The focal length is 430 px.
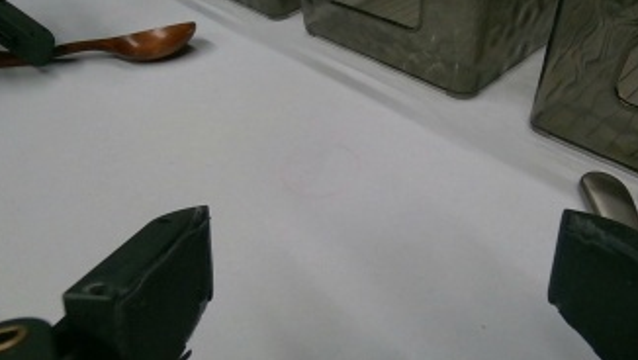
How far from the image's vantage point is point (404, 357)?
0.465ft

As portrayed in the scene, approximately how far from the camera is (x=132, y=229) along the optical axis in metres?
0.204

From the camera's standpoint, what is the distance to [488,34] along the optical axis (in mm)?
220

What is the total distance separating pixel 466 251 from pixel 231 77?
0.199 m

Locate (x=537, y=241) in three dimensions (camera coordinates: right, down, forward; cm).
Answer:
(8.8, 2.5, 16.6)

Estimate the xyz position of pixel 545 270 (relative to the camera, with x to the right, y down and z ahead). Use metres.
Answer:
(0.086, 0.035, 0.156)

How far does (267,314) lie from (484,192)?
10.8 centimetres

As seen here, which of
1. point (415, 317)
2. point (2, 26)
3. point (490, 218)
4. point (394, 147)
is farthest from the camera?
point (2, 26)

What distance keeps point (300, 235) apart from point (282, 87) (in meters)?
0.123

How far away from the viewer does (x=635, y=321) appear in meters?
0.067

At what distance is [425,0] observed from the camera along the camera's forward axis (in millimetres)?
223

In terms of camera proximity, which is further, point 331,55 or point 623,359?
point 331,55

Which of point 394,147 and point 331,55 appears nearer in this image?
point 394,147

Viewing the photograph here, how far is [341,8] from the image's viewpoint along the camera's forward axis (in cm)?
27.7

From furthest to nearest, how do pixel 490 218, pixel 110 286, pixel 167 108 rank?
pixel 167 108
pixel 490 218
pixel 110 286

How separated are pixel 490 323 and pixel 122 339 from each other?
12.5 centimetres

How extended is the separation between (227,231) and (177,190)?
0.144 feet

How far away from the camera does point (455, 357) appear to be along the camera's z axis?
0.456 feet

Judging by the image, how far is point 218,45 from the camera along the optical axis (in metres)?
0.330

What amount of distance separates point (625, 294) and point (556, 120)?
0.153 metres

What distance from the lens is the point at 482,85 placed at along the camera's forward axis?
0.785 ft

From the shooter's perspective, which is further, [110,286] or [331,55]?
[331,55]

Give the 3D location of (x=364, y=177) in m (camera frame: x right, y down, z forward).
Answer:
(0.023, -0.001, 0.207)
